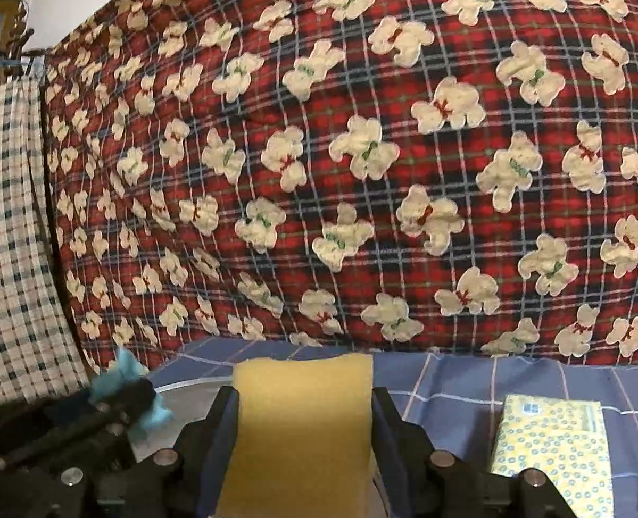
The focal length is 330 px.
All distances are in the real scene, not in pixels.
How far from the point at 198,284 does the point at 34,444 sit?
0.485 meters

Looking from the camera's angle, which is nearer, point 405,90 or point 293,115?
point 405,90

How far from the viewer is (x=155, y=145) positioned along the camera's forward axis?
1.515 feet

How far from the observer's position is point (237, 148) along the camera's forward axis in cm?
40.4

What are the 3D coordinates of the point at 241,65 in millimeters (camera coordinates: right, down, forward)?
(-98, -266, 376)

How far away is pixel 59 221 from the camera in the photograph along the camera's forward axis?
2.128 ft

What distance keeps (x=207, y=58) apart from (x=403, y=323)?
0.460m

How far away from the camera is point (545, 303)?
310 millimetres

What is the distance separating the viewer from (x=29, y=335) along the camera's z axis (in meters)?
0.585

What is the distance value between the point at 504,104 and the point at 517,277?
186 mm

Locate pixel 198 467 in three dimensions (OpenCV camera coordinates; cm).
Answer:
(-2.9, 5.0, 6.4)

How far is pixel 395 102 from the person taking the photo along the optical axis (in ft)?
1.031

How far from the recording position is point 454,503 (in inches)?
2.03

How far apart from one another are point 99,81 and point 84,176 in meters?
0.235

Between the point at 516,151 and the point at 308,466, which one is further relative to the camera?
the point at 516,151

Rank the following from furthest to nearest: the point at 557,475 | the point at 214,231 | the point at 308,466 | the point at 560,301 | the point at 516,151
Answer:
1. the point at 214,231
2. the point at 560,301
3. the point at 516,151
4. the point at 557,475
5. the point at 308,466

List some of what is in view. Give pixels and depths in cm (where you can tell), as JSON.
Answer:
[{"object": "yellow tissue pack", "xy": [557, 460], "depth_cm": 13.4}, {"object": "yellow sponge", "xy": [301, 450], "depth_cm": 9.3}, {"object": "teal cloth", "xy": [126, 375], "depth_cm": 15.7}, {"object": "basin", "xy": [184, 389]}]

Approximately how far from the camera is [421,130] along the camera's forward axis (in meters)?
0.312
